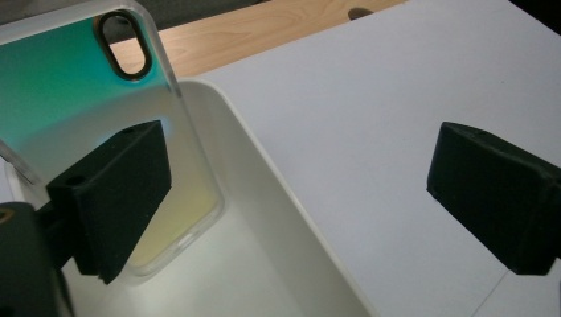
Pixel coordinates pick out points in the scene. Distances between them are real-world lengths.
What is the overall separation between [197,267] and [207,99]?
0.371ft

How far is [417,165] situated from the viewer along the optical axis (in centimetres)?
27.2

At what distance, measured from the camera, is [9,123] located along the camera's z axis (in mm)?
112

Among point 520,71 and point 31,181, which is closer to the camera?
point 31,181

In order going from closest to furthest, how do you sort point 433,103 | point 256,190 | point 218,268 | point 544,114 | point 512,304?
point 256,190 → point 218,268 → point 512,304 → point 433,103 → point 544,114

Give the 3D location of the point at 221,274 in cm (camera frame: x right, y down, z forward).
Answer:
(-4.0, 7.8, 19.4)

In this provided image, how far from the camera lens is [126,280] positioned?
18.3 centimetres

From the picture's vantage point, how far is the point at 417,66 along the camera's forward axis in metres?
0.346

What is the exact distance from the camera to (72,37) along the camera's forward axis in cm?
10.9

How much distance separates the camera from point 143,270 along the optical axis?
0.188 m

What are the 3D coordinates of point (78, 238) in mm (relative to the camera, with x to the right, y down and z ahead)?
(-43, 17, 61)

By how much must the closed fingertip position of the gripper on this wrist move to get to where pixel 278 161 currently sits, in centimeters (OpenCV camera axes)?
(-0.7, 0.7, 14.0)

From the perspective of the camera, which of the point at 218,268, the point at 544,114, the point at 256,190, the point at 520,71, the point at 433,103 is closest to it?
the point at 256,190

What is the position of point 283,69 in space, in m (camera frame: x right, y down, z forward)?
(0.003, -0.096, 0.307)

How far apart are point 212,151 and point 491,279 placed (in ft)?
0.785

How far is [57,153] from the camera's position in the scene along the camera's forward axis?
130mm

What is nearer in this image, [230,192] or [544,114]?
[230,192]

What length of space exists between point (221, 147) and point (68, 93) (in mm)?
84

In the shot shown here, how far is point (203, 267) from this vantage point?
194mm

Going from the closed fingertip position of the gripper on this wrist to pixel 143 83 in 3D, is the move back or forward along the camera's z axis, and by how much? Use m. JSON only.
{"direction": "forward", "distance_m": 0.032}

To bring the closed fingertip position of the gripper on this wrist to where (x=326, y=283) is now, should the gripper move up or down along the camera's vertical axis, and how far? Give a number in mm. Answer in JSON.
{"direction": "down", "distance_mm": 65}

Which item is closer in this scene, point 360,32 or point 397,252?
point 397,252

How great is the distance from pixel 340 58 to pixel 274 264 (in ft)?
0.790

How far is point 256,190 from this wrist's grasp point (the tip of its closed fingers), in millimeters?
68

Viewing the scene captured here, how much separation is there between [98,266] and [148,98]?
0.102m

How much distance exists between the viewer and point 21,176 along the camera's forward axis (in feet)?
0.399

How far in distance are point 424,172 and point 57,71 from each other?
27.6 centimetres
